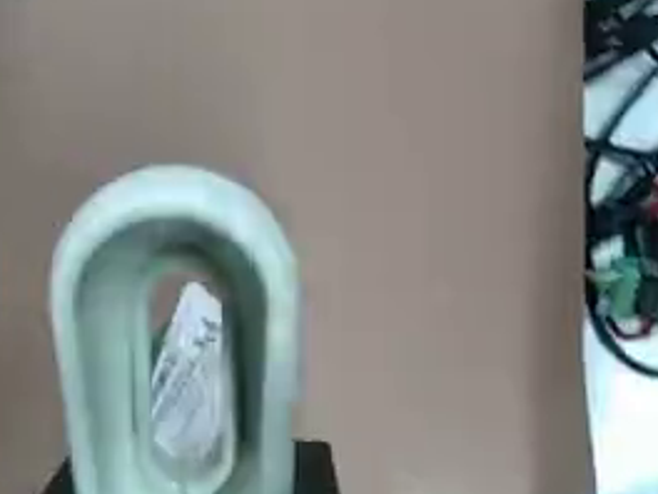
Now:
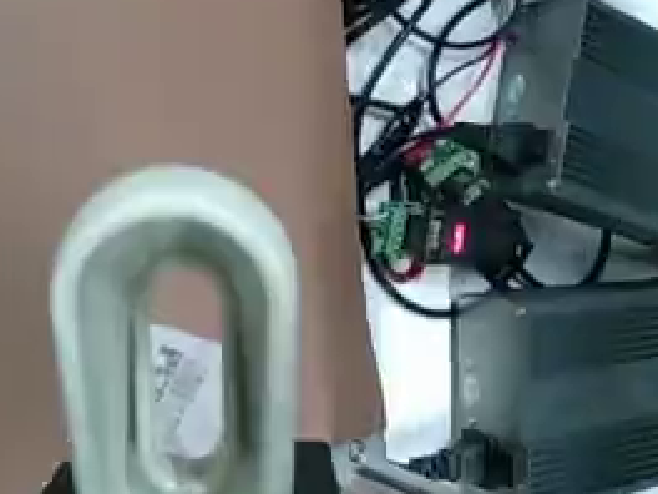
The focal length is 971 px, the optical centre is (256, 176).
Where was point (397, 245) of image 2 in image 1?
[627, 309]
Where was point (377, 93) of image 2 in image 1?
[617, 137]
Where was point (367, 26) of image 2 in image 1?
[613, 62]
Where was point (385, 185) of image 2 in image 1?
[617, 240]
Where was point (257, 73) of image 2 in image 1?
[481, 121]
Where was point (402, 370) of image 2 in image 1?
[620, 435]
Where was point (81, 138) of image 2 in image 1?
[286, 196]
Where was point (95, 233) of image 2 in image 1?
moved
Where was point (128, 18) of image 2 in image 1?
[342, 67]
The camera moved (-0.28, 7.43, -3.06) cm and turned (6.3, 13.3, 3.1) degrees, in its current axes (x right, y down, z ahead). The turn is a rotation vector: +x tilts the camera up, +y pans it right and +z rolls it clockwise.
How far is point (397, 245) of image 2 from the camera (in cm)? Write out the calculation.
Match in image 1: (627, 309)
Lens distortion: small
Without the rotation = (627, 309) rotated by (-6.3, -13.3, -3.1) degrees = (399, 395)
Parallax in y = 395 − 245 = 150 px
Pixels from centre = 395 − 176 = 219 px
Depth = (focal length × move down − pixels from centre × move ahead) / parallax = (971 × 7.43 − 219 × (-3.06)) / 150 = (7214.53 − (-670.14)) / 150 = 7884.67 / 150 = 52.6 cm
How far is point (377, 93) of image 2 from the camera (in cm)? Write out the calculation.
Match in image 1: (617, 137)
Lens distortion: small
Without the rotation = (617, 137) rotated by (-6.3, -13.3, -3.1) degrees = (377, 231)
Parallax in y = 231 − 93 = 138 px
Pixels from centre = 231 − 176 = 55 px
Depth = (focal length × move down − pixels from centre × move ahead) / parallax = (971 × 7.43 − 55 × (-3.06)) / 138 = (7214.53 − (-168.3)) / 138 = 7382.83 / 138 = 53.5 cm
